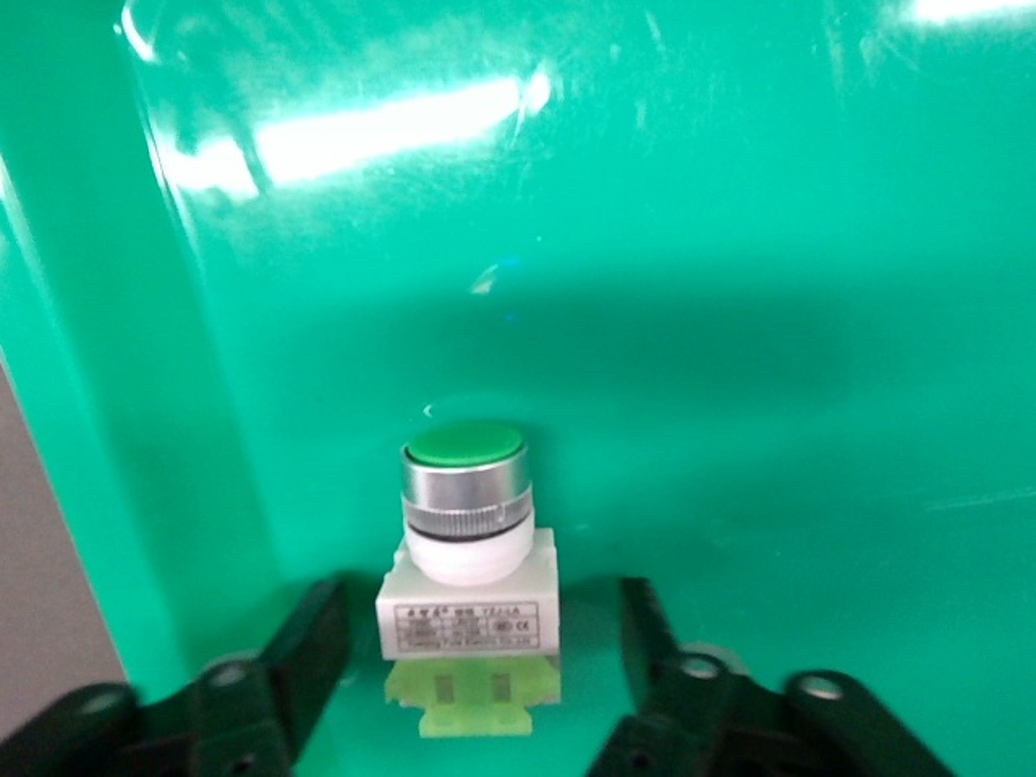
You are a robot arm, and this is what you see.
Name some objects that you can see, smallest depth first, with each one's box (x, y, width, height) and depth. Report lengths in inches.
1. green push button switch: [406, 421, 117, 47], 5.3 in
2. green plastic bin: [0, 0, 1036, 777], 5.4 in

